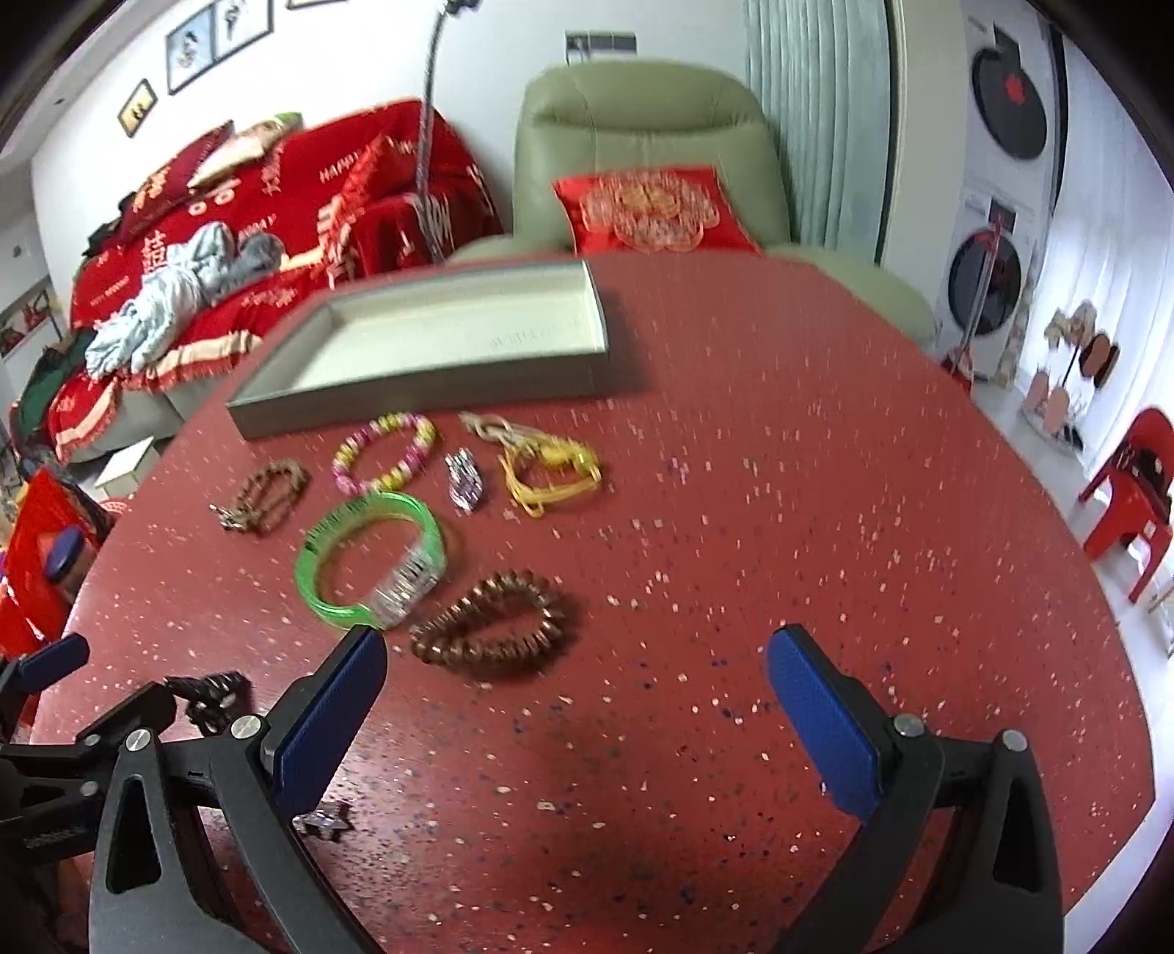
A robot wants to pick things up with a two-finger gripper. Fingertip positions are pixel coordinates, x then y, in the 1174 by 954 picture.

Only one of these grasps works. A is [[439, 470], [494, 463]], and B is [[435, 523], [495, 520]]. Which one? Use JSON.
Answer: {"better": "A", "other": "misses"}

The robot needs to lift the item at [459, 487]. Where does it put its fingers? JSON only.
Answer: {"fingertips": [[439, 486], [494, 478]]}

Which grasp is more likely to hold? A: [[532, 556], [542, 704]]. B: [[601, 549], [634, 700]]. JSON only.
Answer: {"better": "A", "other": "misses"}

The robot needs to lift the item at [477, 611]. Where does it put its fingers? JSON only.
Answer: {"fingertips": [[489, 571], [491, 695]]}

